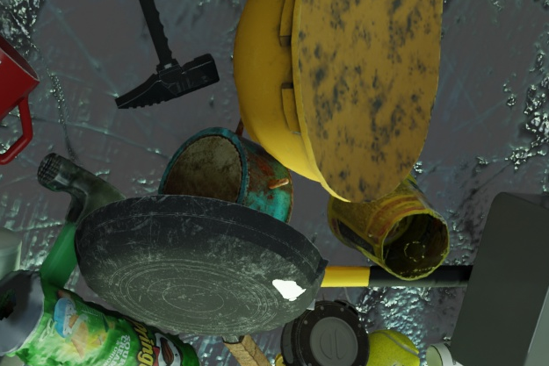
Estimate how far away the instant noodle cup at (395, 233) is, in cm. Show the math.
Endpoints: (329, 227), (447, 227)
Actual span ≈ 11.4 cm
Span in pixels = 447 - 329 = 118 px
Focal length ≈ 810 px
Distance from the camera = focal length · actual span / span in pixels = 810 · 11.4 / 118 = 78.3 cm
